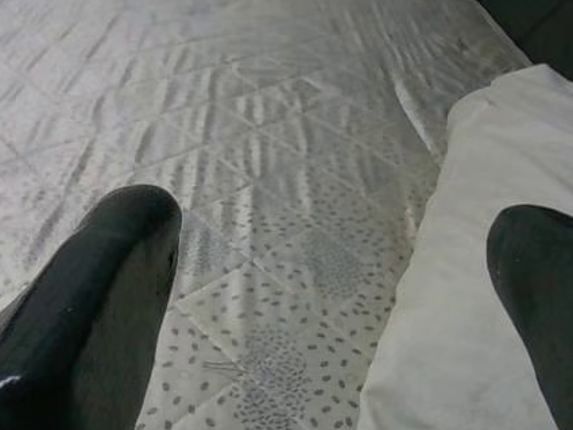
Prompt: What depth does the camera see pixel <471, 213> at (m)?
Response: 0.499 m

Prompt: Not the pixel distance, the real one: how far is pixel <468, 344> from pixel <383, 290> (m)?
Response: 0.182 m

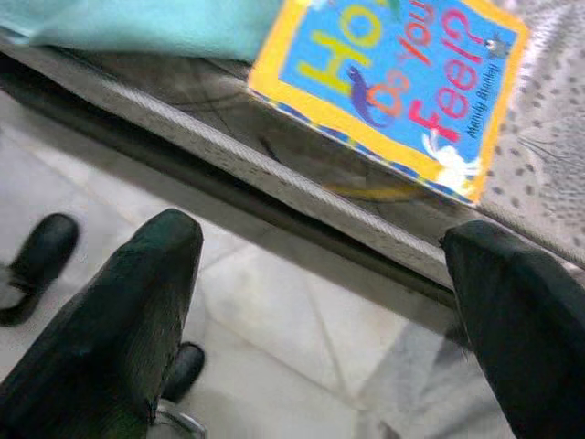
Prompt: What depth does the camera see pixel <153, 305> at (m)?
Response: 0.067 m

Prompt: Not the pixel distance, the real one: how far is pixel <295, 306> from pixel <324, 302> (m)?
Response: 0.052 m

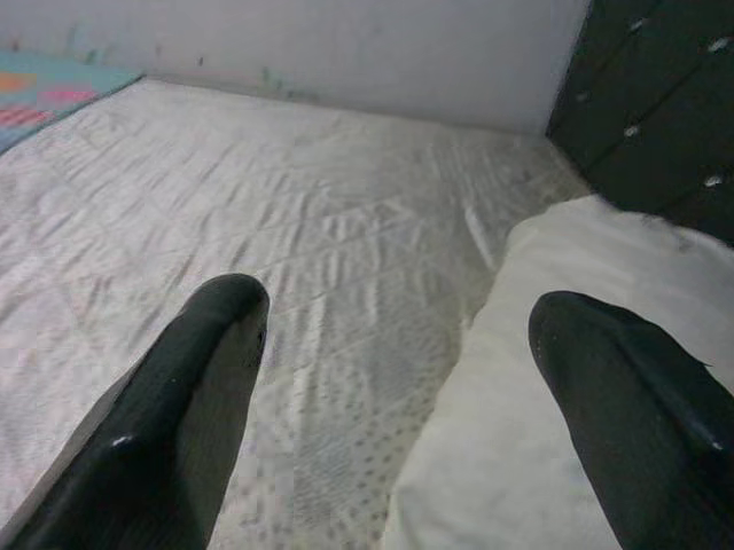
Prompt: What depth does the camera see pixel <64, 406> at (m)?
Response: 0.471 m

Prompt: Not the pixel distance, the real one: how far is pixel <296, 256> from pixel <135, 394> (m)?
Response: 0.679 m

